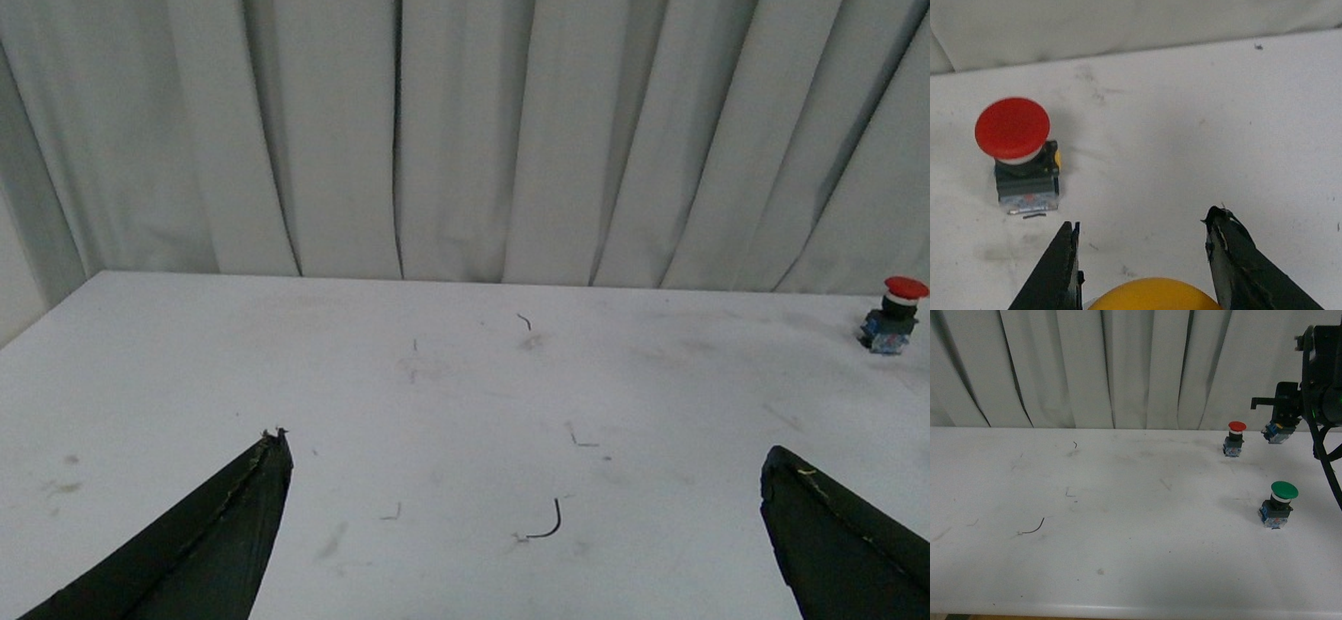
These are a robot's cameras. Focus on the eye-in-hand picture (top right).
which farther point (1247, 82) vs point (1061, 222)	point (1247, 82)
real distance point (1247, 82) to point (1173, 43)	7 centimetres
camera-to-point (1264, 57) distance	35 centimetres
